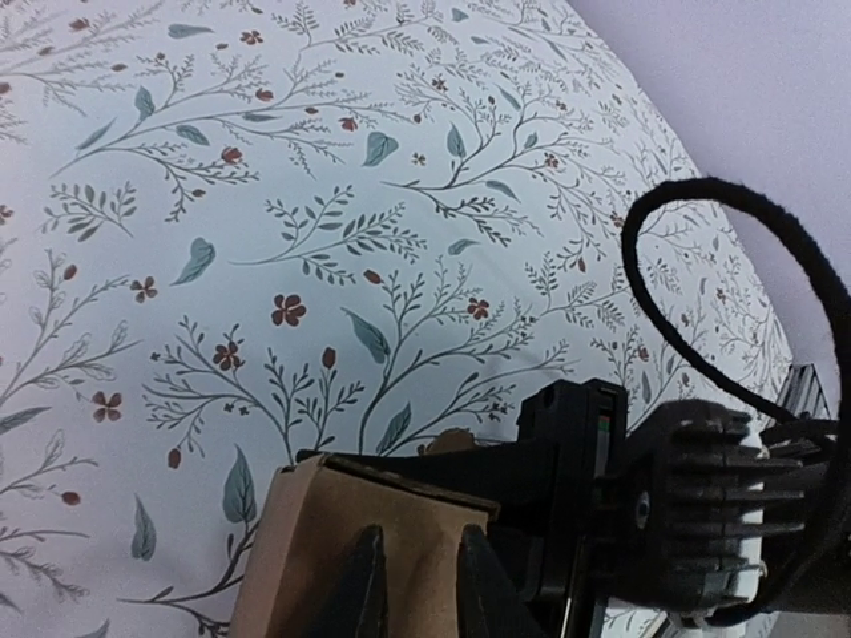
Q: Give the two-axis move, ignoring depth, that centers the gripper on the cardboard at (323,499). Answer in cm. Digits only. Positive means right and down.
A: (-2.3, -0.7)
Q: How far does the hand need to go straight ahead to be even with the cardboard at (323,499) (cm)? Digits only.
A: 0.7
